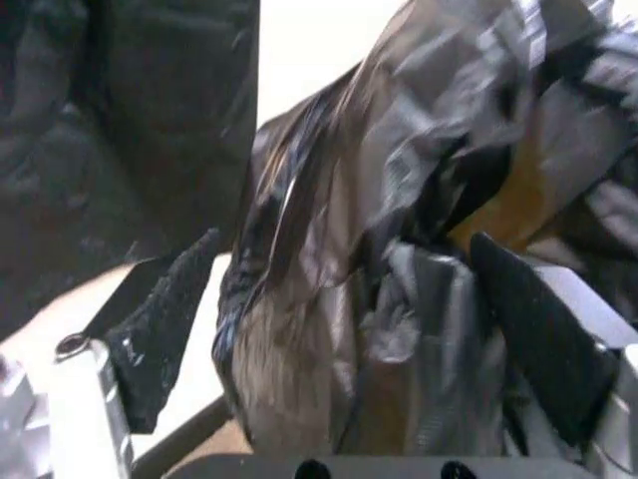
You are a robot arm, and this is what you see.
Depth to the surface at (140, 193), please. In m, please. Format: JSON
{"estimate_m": 0.339}
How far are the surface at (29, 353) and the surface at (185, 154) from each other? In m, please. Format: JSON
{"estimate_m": 0.223}
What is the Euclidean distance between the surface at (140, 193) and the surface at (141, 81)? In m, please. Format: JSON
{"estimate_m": 0.089}
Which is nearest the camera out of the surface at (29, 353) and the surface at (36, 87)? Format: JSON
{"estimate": "surface at (36, 87)"}
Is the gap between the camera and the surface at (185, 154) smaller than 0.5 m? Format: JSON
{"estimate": true}
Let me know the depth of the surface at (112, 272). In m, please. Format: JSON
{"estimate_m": 0.362}
